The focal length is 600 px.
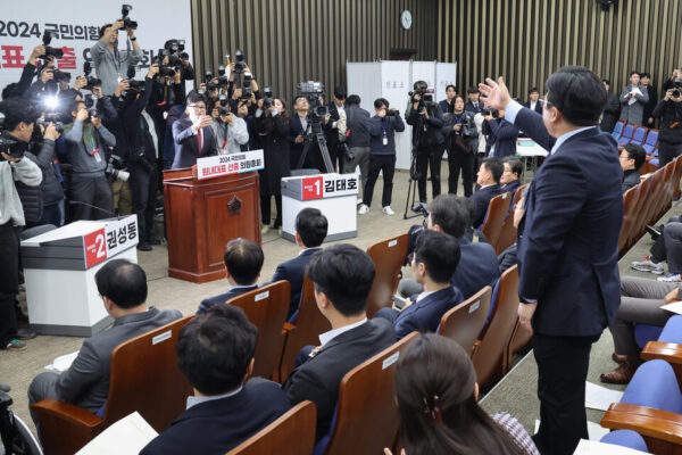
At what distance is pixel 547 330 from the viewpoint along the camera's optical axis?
6.18 feet

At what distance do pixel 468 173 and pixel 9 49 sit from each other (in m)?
5.23

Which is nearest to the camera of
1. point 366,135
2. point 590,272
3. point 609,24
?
point 590,272

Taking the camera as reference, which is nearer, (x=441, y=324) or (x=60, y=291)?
(x=441, y=324)

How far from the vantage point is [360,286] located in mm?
1933

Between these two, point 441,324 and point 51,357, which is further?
point 51,357

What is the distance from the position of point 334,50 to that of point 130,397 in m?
8.82

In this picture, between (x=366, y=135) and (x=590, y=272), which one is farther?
(x=366, y=135)

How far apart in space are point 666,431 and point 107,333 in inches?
69.0

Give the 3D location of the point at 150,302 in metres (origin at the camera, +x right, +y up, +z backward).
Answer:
(-1.38, -0.54, -4.38)

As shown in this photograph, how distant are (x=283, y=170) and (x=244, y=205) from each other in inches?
50.3

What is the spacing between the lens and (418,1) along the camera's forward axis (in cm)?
1216

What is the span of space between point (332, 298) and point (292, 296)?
1021 millimetres

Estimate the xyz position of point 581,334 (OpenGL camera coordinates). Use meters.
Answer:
(0.73, -0.33, -1.84)

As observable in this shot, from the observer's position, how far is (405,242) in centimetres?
346

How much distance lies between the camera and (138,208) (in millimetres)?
5652

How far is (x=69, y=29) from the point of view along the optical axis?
6039 mm

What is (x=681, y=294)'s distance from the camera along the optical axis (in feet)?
9.02

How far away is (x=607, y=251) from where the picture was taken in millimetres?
1838

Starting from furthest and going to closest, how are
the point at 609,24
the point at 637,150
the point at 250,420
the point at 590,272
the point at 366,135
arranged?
the point at 609,24 → the point at 366,135 → the point at 637,150 → the point at 590,272 → the point at 250,420

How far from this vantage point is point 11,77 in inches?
221

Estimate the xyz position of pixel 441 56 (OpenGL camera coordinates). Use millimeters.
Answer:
(2180, 3708, -13062)

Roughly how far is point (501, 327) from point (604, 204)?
964mm
